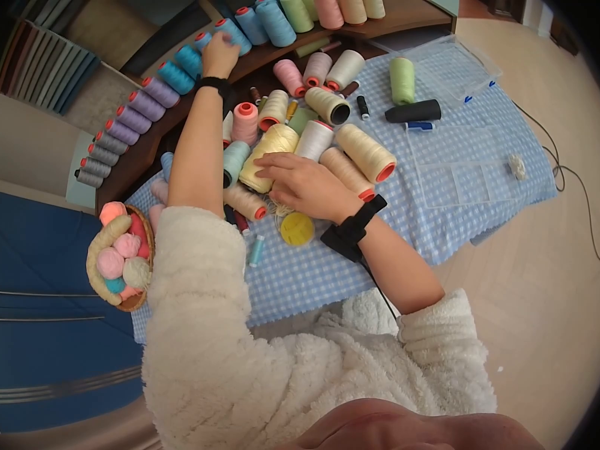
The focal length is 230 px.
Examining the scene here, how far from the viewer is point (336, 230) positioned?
0.35 m

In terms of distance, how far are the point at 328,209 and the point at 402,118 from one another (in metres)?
0.26

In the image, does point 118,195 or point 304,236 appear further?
point 118,195

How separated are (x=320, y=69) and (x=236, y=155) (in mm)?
261

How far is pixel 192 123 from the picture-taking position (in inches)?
11.43

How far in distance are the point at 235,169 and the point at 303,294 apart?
0.25 m

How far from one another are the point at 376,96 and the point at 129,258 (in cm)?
66.7

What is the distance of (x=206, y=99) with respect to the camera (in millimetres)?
293

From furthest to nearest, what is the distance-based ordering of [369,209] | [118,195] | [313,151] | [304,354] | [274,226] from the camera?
1. [118,195]
2. [274,226]
3. [313,151]
4. [369,209]
5. [304,354]

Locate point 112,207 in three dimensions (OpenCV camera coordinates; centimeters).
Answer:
(-46.6, -5.2, 43.7)

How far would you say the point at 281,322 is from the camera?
0.57 m

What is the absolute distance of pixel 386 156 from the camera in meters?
0.32

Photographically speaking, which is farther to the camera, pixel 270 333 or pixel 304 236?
pixel 270 333

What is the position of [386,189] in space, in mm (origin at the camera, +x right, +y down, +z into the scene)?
(152, -63, 383)

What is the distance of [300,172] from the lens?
0.33 m

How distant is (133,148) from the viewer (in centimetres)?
50.3

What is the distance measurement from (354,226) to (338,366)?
0.618ft

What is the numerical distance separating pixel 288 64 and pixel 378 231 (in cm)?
42.4

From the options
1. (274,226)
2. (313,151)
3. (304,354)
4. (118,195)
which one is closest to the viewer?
(304,354)

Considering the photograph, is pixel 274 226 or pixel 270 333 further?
pixel 270 333

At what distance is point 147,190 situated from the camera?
570 mm

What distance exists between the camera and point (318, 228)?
0.41 meters

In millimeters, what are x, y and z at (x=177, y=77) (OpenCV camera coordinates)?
(-274, -352, 401)
